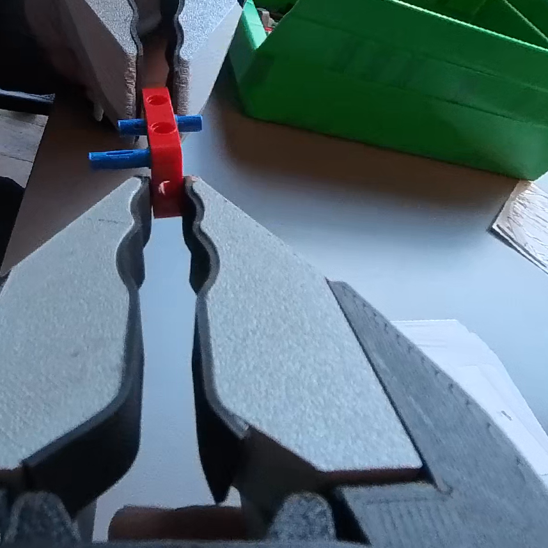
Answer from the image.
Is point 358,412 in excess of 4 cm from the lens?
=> Yes
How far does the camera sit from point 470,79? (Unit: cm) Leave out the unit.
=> 36.0
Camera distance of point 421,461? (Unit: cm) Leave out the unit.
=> 7.3
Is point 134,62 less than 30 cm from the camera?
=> Yes
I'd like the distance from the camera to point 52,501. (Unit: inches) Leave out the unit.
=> 2.3
